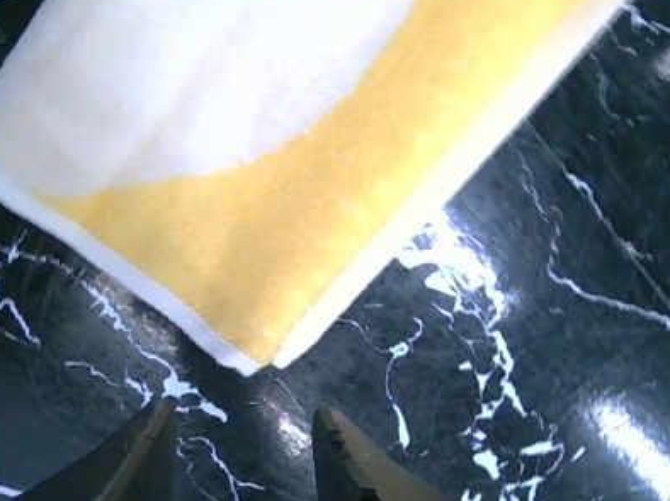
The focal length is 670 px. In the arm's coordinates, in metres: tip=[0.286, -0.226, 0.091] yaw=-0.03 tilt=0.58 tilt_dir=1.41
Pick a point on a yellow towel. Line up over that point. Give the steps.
Yellow towel: pixel (233, 109)
Where the gripper would land: (231, 355)
Error right in the image ≈ 0.001 m
Error up in the image ≈ 0.069 m
Image right, in the arm's axes = (cos(yaw), sin(yaw)) = (cos(-0.03), sin(-0.03)) = (1.000, -0.030)
Image up, in the arm's axes = (-sin(yaw), cos(yaw)) = (0.030, 1.000)
Move = error right × image right + error up × image up = 0.001 × (1.000, -0.030) + 0.069 × (0.030, 1.000) = (0.003, 0.069) m
Target = tip + move = (0.286, -0.226) + (0.003, 0.069) = (0.289, -0.157) m
Distance to move = √(0.003² + 0.069²) = 0.069 m
Already lined up (within 0.02 m)? 0.069 ≥ 0.02, so no
